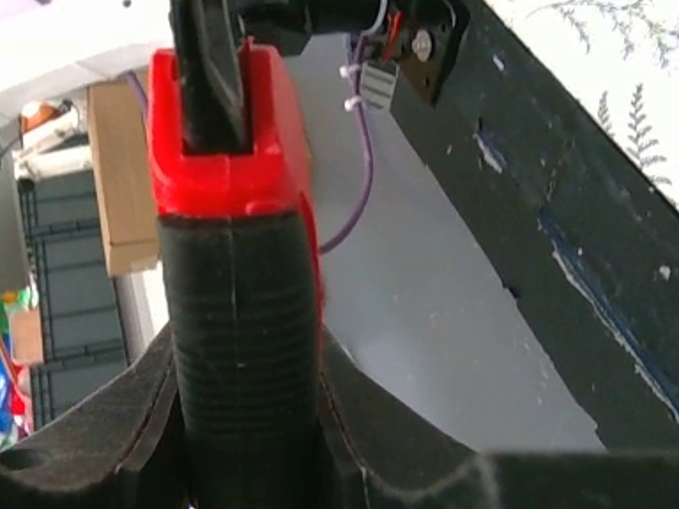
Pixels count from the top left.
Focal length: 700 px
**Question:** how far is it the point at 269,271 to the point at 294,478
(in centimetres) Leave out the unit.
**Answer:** 3

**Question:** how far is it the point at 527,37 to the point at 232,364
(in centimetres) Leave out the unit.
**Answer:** 32

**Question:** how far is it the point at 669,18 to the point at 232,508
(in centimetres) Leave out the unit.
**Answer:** 27

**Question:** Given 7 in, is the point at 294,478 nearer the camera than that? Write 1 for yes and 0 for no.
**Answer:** 1

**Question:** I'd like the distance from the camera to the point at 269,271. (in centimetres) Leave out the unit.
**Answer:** 8

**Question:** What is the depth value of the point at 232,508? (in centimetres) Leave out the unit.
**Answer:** 10

